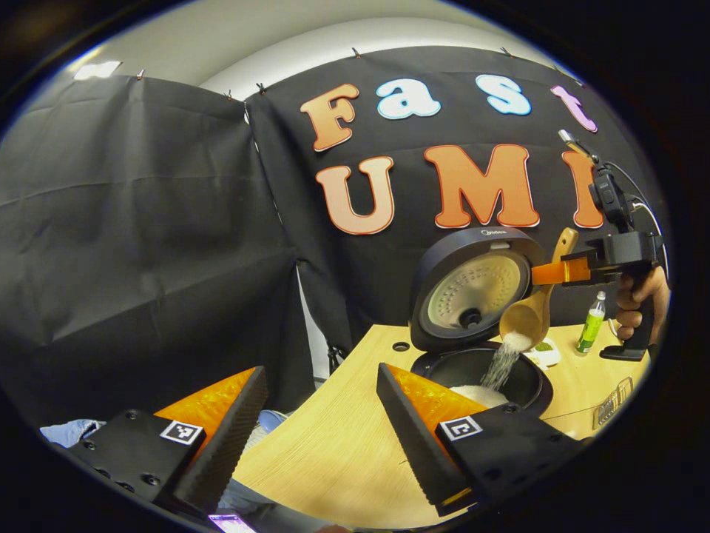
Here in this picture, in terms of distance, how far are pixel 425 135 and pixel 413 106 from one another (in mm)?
149

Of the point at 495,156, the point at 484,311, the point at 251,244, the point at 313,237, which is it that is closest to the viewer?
the point at 484,311

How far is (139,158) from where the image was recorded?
1.302 feet

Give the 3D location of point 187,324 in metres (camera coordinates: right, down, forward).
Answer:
(-0.469, 0.191, 0.528)

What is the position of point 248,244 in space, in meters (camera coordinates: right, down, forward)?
(-0.394, -0.094, 0.808)

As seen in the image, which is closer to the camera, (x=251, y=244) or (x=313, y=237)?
(x=251, y=244)

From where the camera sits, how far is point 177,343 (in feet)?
1.612

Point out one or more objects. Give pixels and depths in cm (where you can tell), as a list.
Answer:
- dark rice cooker (477, 370): 38.3 cm
- wooden spoon (529, 314)

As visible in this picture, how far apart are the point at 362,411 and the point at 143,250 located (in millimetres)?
709

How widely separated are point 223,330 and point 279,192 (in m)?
0.694

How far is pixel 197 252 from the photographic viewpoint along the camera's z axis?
600mm

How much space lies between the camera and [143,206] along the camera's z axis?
1.413 ft

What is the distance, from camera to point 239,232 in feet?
2.529

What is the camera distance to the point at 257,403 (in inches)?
4.22

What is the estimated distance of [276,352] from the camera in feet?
3.061

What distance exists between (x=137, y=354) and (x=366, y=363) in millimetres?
645

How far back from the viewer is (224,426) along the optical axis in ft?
0.208
